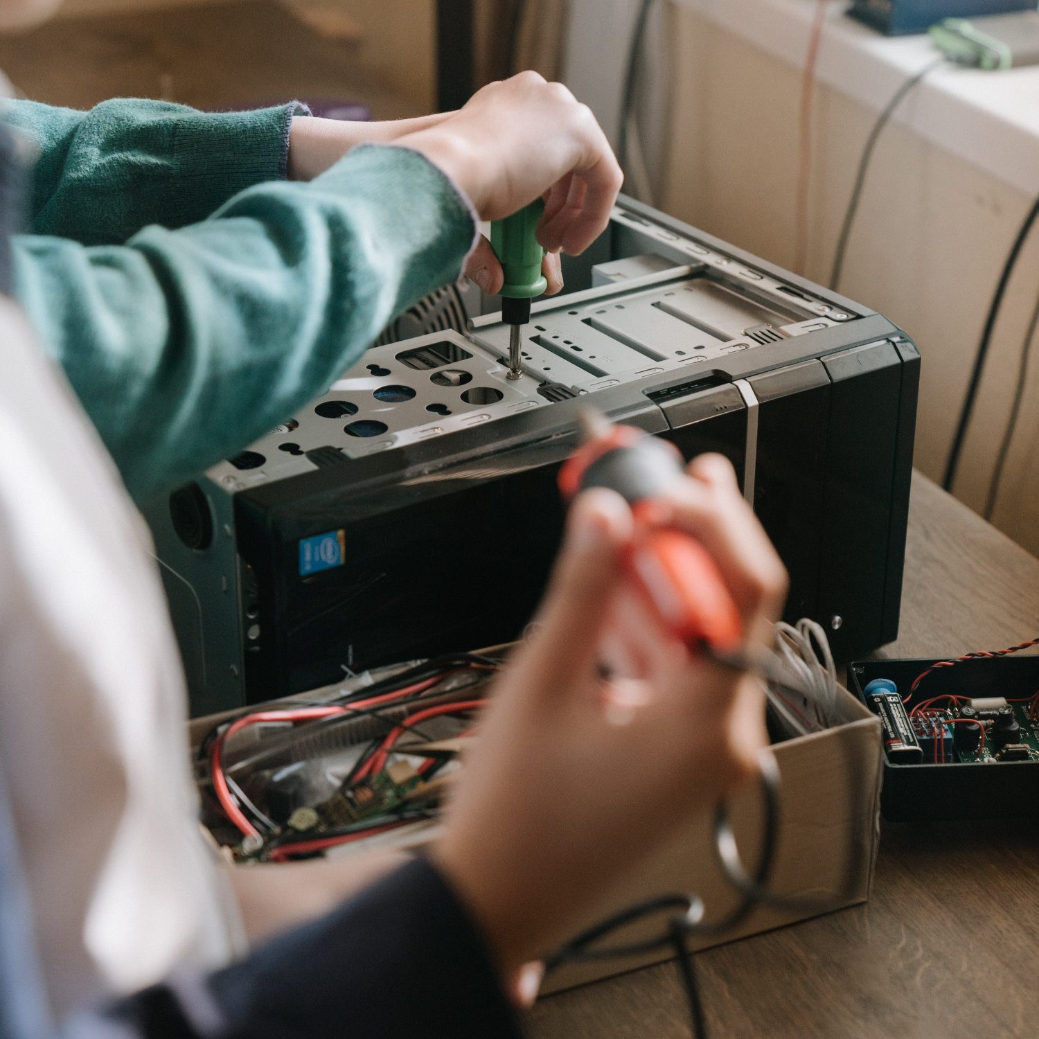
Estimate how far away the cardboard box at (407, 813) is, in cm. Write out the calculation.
Edges: (198, 782), (875, 861)
True size ≈ 33.5 cm
Size in the image = √((875 − 198)² + (861 − 782)²) = 682 px
Focal length ≈ 2360 px
Distance = focal length × true size ÷ size in the image = 2360 × 33.5 ÷ 682 = 115.9 cm
